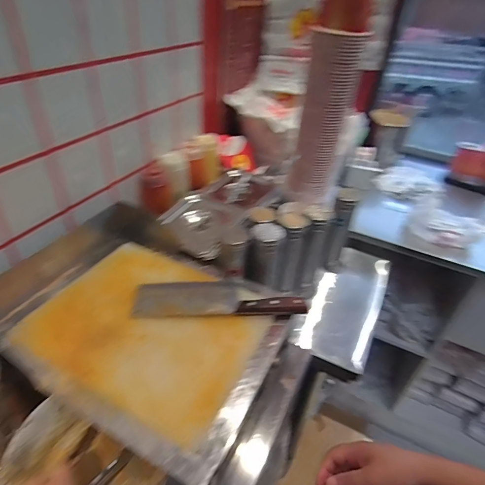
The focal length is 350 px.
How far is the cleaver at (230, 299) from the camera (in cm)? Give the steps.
Edge pixels: (133, 303), (305, 300)
Real size ≈ 30.5 cm
Size in the image = √((305 - 133)² + (303 - 300)²) = 172 px
Depth = focal length · real size / size in the image = 350 · 30.5 / 172 = 62.1 cm
